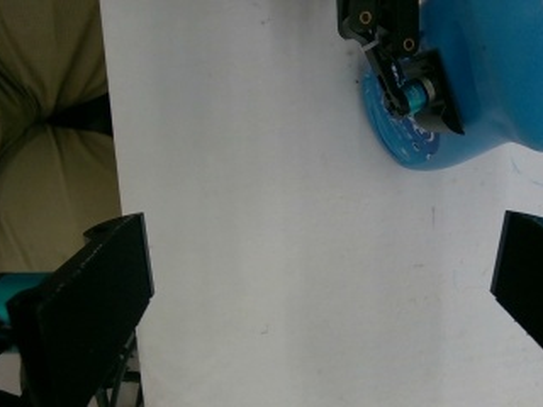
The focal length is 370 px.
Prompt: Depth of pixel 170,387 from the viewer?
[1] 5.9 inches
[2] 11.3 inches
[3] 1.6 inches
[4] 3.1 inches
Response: 2

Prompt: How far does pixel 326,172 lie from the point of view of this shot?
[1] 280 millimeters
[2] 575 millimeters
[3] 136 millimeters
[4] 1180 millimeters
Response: 1

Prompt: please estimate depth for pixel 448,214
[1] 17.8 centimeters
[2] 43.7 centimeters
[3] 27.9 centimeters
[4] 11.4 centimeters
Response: 3

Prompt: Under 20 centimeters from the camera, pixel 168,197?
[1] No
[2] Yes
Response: 1

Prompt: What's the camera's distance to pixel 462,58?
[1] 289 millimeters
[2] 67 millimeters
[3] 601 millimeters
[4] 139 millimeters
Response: 4

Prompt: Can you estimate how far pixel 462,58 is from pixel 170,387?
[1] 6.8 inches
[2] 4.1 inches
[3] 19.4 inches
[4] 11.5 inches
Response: 4

